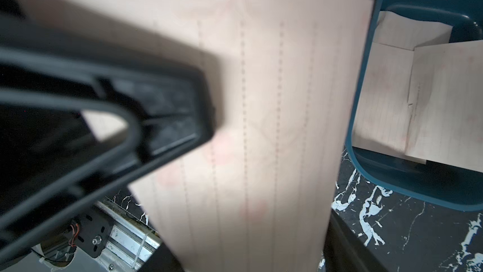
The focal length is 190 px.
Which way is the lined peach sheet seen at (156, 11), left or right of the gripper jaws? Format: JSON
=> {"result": "left"}
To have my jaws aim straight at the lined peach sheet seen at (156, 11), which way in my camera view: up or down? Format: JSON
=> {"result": "up"}
